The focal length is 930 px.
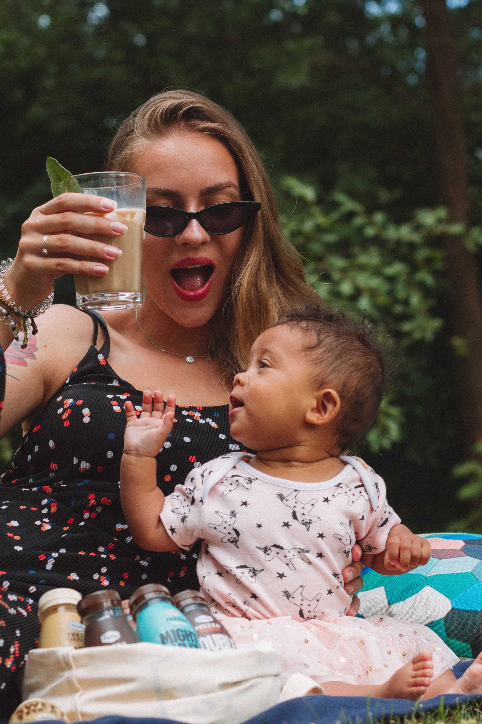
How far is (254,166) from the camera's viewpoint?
318 cm

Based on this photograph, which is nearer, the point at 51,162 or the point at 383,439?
the point at 51,162

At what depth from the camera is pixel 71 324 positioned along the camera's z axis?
2893 mm

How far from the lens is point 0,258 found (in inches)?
321

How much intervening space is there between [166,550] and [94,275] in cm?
78

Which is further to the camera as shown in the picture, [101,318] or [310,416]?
[101,318]

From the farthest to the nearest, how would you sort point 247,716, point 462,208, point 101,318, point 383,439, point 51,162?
point 462,208, point 383,439, point 101,318, point 51,162, point 247,716

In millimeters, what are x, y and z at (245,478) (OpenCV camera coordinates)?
(11, 313, 2491)

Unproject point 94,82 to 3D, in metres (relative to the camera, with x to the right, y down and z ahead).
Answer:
(-1.24, -2.35, 7.98)

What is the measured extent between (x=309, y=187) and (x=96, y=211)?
4.18 metres

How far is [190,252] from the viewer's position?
2.92 metres

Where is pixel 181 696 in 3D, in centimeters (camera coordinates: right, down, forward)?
(-12, 67, 185)

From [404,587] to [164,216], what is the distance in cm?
146

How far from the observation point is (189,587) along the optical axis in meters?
2.63

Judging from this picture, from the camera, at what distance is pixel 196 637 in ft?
6.53

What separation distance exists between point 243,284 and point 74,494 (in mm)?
953

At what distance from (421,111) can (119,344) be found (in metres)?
5.37

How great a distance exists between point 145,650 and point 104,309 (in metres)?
0.84

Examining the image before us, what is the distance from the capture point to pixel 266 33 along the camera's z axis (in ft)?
25.6

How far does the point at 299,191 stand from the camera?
19.6 ft

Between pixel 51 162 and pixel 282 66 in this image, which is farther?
pixel 282 66

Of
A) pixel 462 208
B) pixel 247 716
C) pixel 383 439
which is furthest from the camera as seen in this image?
pixel 462 208

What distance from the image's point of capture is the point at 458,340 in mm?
7182
